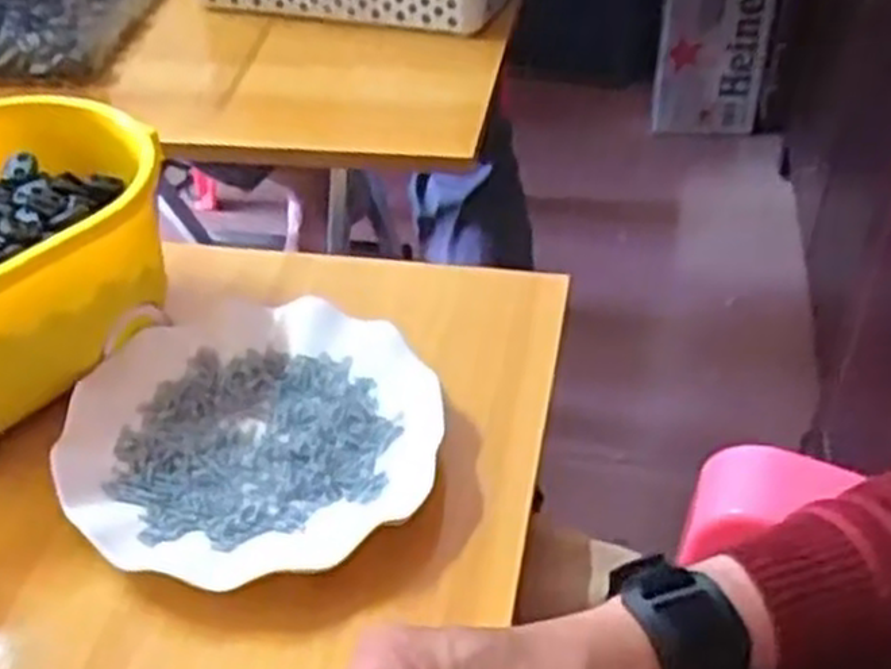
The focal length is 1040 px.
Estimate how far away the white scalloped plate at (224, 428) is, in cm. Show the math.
Edges: (53, 447), (441, 447)
Real size: about 19.1 cm
Size in the image = 441 - 53 = 388 px
Depth = focal length * real size / size in the image = 1040 * 19.1 / 388 = 51.2 cm
